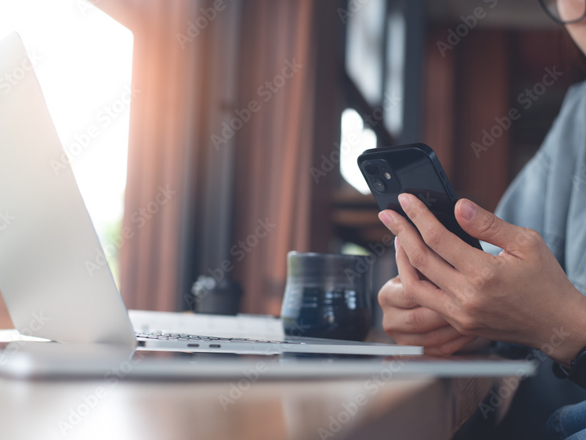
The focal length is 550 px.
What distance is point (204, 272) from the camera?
2430 millimetres

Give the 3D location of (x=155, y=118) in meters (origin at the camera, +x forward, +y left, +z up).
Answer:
(2.04, 0.51, 0.37)

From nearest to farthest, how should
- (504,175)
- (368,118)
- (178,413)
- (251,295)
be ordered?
(178,413) → (251,295) → (368,118) → (504,175)

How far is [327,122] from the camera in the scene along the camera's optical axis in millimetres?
2853

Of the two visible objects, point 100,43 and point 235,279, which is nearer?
point 100,43

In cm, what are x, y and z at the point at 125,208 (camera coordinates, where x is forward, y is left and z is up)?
(193, 58, 4)

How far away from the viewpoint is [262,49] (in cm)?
254

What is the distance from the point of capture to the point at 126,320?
502 millimetres

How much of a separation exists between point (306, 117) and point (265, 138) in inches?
9.6

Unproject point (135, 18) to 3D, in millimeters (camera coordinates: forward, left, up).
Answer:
(1976, 559, 717)

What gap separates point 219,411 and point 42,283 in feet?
1.10

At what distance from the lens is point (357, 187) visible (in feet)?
11.8

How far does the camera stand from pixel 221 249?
2437mm

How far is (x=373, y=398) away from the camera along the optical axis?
36 cm

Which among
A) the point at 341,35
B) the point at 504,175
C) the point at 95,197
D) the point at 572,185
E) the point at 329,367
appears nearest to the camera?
the point at 329,367

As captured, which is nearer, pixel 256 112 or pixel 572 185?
pixel 572 185

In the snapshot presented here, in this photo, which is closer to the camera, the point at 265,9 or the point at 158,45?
the point at 158,45

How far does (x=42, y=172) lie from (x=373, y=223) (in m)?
2.53

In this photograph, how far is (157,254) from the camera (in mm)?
2043

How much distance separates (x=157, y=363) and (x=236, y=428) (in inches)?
5.7

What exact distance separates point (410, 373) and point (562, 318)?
0.25 m

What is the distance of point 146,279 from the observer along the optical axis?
199cm

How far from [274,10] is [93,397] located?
2.48 meters
